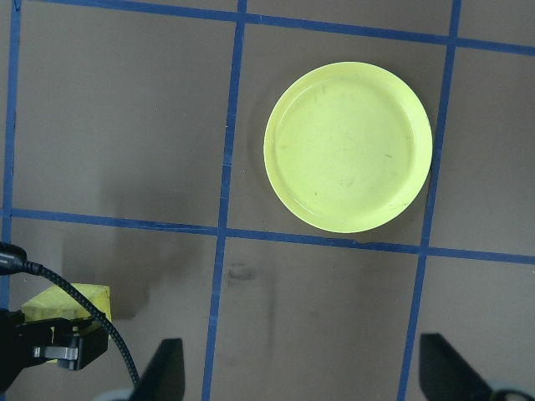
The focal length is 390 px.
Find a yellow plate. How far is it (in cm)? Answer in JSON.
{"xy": [348, 145], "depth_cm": 43.6}
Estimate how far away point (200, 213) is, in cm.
44.4
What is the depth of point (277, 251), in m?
0.451
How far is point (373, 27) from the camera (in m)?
0.425
